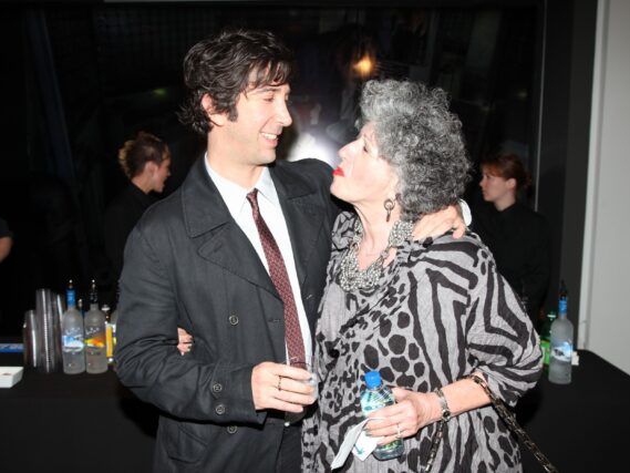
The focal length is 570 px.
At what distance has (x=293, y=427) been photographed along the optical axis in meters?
1.74

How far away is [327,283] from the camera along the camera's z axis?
5.75 ft

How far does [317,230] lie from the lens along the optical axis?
183 centimetres

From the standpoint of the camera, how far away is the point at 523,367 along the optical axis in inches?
58.9

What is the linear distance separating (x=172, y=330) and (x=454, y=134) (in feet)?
3.16

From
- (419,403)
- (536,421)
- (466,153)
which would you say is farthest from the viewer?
(536,421)

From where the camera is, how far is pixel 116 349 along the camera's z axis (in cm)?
154

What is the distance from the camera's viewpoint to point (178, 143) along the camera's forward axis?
4339 mm

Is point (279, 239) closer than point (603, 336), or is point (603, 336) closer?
point (279, 239)

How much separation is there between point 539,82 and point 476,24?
2.04 ft

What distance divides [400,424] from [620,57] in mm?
3261

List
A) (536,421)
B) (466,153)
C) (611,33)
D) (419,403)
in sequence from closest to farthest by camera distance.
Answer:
(419,403) → (466,153) → (536,421) → (611,33)

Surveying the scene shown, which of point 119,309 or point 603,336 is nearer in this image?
point 119,309

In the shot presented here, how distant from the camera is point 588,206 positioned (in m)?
3.77

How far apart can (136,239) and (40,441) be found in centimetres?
151

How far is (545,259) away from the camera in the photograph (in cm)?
370

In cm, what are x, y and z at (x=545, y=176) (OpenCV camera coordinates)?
(164, -43, 402)

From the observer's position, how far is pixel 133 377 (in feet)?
4.92

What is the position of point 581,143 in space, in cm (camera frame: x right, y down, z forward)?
(177, -62, 375)

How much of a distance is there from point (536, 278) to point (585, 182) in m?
0.73

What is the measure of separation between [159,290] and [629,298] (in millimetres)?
3399

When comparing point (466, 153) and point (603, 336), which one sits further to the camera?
point (603, 336)

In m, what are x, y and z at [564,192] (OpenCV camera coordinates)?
(1.68, -0.30, 3.80)
